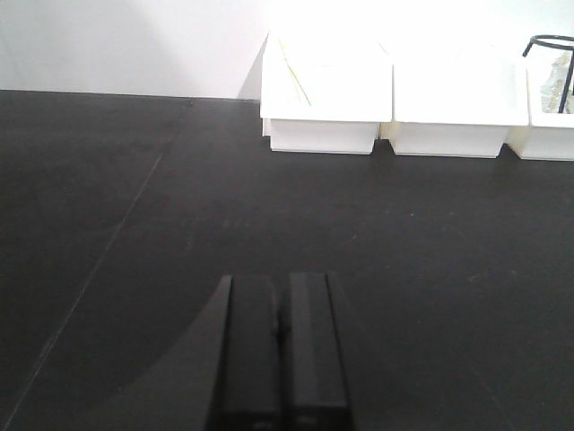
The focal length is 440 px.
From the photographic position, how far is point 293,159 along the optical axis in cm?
54.5

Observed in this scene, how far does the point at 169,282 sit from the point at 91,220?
0.125 m

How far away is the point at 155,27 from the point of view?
0.698 metres

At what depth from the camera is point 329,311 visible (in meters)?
0.098

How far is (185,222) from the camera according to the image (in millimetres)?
423

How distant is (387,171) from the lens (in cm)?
52.5

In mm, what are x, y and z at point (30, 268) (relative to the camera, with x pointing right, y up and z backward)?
(-203, -59, -363)

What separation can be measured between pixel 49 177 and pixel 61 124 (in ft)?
0.536

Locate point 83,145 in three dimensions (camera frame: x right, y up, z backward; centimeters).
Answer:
(-24.8, 6.3, -56.6)

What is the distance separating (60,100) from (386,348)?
63.9 cm

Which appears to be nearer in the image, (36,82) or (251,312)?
(251,312)

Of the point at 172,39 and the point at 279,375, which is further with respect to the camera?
the point at 172,39

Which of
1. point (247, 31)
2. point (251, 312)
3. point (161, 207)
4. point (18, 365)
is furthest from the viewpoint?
point (247, 31)

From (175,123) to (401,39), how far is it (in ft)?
1.209

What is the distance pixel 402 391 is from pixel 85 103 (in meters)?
0.727

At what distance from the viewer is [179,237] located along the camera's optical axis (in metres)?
0.402

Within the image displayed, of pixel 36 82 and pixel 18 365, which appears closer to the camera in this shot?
pixel 18 365

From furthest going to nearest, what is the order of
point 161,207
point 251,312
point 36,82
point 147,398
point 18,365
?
1. point 36,82
2. point 161,207
3. point 18,365
4. point 251,312
5. point 147,398

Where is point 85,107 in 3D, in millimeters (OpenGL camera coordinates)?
(-298, 136, -687)

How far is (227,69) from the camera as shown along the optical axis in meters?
0.728

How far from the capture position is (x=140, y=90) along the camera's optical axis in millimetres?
750

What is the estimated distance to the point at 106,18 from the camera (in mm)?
694

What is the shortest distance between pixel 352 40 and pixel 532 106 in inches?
10.90
